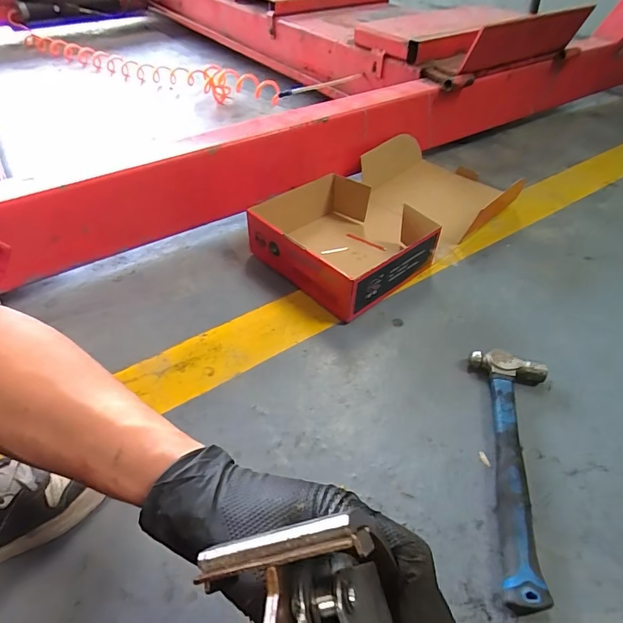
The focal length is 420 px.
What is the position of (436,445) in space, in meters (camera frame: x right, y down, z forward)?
(0.159, 0.170, 0.528)

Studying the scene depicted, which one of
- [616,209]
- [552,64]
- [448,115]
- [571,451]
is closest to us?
[571,451]

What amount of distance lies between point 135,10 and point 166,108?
88.3cm

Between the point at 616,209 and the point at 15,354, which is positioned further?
the point at 616,209

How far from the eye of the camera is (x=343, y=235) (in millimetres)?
848

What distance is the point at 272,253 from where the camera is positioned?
0.744 meters

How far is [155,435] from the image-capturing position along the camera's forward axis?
256 mm

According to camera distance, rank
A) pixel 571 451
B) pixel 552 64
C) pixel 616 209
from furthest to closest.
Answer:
pixel 552 64, pixel 616 209, pixel 571 451

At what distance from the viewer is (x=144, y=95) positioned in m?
1.567

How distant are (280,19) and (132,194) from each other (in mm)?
1025

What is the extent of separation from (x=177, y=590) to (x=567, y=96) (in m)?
1.563

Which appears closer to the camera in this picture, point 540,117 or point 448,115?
point 448,115

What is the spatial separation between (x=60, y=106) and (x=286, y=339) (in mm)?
1718

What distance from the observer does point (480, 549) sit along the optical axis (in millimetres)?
441

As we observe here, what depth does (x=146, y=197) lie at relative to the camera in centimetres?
68.9

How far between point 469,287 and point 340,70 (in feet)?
2.867

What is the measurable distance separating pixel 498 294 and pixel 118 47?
2198 mm

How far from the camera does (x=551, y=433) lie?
536mm

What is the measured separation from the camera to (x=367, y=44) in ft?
3.685

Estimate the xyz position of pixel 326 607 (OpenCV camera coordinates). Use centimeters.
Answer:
(0.5, 9.6, 13.6)

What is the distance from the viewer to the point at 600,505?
473 mm

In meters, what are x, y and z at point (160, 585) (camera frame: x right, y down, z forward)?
(-0.153, 0.277, 0.421)

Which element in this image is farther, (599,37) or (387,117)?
(599,37)
